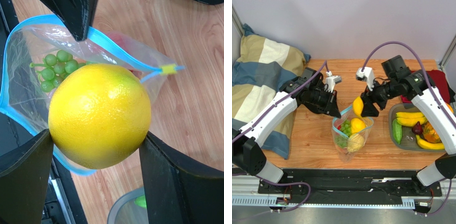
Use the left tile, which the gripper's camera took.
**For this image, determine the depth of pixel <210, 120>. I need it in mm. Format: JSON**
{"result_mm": 402}

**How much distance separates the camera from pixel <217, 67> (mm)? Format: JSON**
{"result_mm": 394}

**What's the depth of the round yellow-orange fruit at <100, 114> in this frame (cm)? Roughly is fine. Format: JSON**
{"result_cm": 11}

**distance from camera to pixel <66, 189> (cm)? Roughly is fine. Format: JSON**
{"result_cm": 45}

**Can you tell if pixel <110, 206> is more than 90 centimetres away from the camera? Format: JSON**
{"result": false}

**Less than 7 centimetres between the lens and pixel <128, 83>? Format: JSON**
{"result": false}

